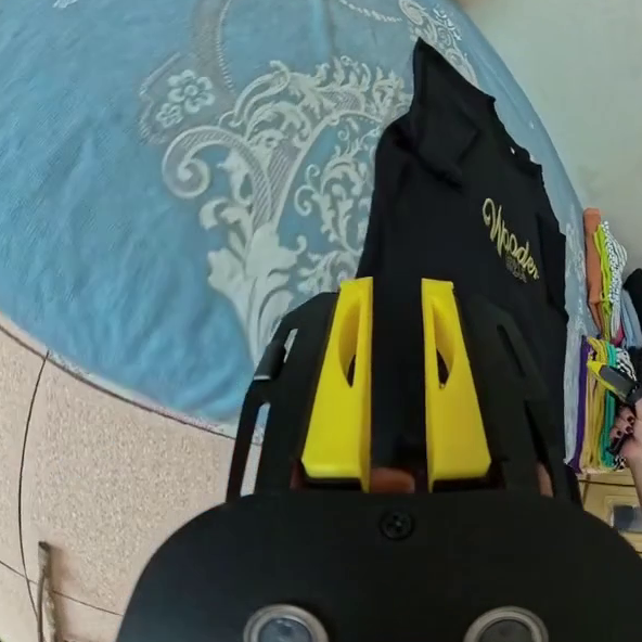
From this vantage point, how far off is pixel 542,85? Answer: Around 72.9 cm.
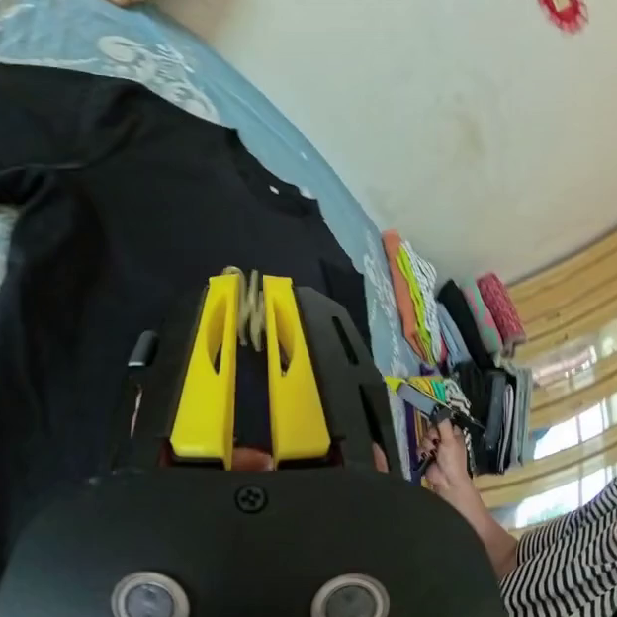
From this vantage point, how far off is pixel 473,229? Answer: Around 148.7 cm.
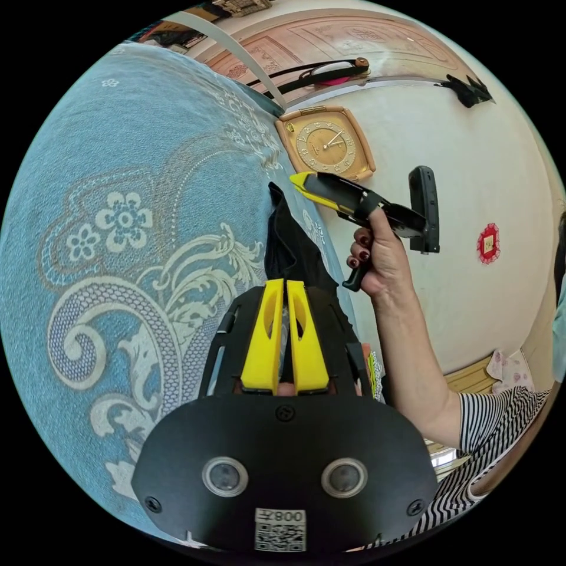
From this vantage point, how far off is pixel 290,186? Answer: Around 55.1 cm.
